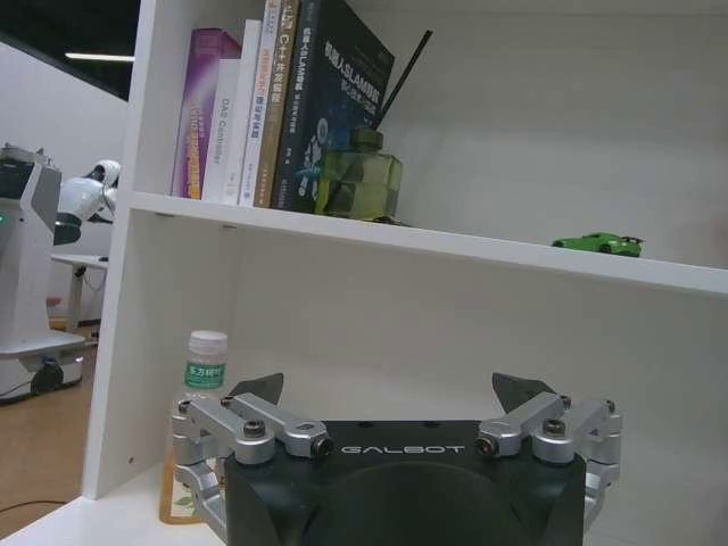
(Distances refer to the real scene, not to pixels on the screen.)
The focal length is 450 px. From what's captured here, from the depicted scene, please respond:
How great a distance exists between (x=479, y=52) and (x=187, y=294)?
512 mm

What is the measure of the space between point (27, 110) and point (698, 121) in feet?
13.870

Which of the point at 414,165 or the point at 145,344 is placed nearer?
the point at 145,344

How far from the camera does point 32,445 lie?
196.8 centimetres

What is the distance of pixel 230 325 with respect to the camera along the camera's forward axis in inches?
27.72

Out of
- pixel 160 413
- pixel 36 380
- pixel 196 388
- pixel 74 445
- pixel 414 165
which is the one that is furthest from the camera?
pixel 36 380

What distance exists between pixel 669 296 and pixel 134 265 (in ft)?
2.096

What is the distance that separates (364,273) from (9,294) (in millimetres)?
2454

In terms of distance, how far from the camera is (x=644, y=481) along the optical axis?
1.853 ft

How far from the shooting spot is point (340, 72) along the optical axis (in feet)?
1.756

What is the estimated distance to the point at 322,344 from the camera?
2.204 feet

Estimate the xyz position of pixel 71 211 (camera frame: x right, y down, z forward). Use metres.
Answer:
(-1.737, -0.402, 2.624)

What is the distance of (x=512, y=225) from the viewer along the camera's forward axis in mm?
601

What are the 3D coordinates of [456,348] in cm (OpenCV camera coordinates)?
(12.7, 9.7, 62.2)

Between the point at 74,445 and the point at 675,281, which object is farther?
the point at 74,445

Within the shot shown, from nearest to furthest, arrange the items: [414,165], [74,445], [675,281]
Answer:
[675,281]
[414,165]
[74,445]

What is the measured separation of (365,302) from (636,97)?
1.448 ft

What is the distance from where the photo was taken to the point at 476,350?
2.018ft

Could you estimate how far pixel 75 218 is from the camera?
2.641 metres

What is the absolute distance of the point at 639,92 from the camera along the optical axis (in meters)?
0.559

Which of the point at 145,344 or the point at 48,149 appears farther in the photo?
the point at 48,149

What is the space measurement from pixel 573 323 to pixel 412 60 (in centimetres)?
38.9

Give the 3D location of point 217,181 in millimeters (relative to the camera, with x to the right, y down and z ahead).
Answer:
(-168, -111, 510)
